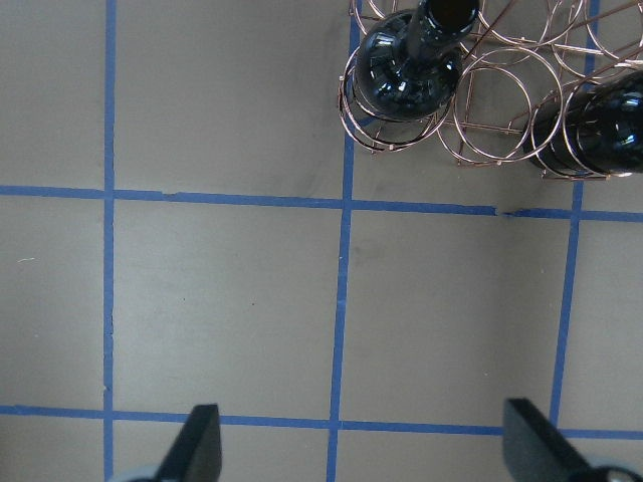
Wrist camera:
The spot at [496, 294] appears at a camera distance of 0.489 m.
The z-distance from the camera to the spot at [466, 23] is 0.216 m.
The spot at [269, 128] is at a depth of 0.469 m.
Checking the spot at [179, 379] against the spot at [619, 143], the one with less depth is the spot at [619, 143].
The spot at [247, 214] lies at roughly 0.479 m from the camera.
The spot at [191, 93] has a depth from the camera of 0.465 m.
